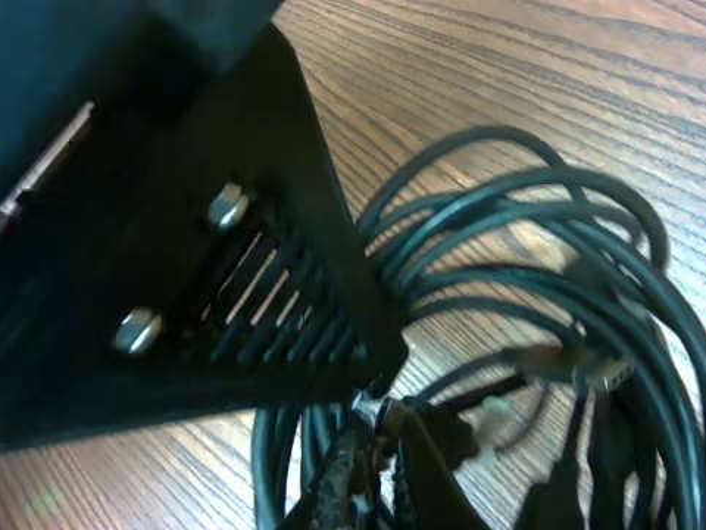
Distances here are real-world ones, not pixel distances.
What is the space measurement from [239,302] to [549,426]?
0.597 feet

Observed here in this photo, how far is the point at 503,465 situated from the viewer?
21.5 centimetres

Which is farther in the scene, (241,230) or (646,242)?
(646,242)

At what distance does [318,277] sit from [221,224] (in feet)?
0.079

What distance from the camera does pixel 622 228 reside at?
0.205 m

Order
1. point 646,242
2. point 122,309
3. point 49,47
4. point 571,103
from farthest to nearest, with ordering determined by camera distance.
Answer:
point 571,103, point 646,242, point 122,309, point 49,47

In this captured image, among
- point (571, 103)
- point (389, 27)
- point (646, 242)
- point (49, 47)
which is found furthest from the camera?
point (389, 27)

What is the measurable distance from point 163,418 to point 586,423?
18.9 centimetres

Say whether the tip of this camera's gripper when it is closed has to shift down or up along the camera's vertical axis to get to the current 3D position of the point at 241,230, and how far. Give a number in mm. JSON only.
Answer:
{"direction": "up", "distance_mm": 40}

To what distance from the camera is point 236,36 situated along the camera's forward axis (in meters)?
0.048

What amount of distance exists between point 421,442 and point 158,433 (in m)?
0.261

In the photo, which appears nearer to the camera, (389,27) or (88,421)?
(88,421)

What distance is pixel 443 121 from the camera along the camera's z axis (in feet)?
0.827

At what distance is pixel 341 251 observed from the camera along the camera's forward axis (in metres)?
0.090

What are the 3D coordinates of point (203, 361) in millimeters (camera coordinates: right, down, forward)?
(-23, 15, 77)

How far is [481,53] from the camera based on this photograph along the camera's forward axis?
24.9cm

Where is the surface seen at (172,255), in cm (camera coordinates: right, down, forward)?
(-2.4, -0.1, 6.6)

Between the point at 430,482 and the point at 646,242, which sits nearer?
the point at 430,482

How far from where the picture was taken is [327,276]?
0.293 feet

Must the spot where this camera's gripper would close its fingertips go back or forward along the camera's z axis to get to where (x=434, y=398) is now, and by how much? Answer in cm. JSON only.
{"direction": "forward", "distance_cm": 13.8}

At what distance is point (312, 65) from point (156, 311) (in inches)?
10.16

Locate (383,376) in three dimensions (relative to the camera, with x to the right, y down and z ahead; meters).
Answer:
(0.007, 0.026, 0.112)

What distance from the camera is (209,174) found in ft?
0.212

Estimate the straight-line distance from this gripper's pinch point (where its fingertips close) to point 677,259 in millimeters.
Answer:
175

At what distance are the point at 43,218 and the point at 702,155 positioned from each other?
245 mm

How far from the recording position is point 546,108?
0.759 feet

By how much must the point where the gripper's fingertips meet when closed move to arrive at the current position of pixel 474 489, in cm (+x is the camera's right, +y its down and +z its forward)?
(4.9, 7.1, 12.4)
